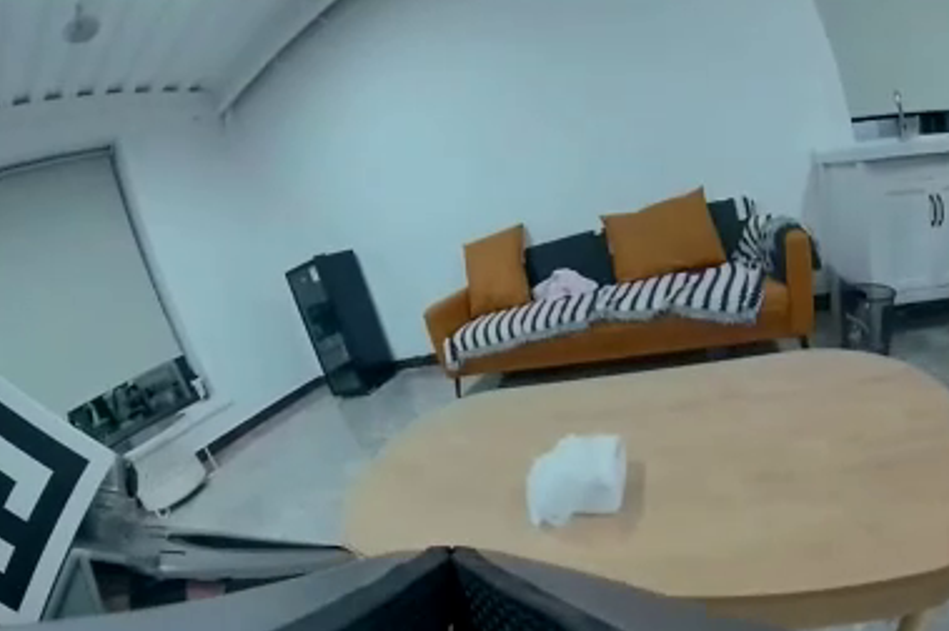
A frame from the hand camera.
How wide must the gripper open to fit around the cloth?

Something like 11.4 cm.

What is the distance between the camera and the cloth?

Roughly 40.1 cm.

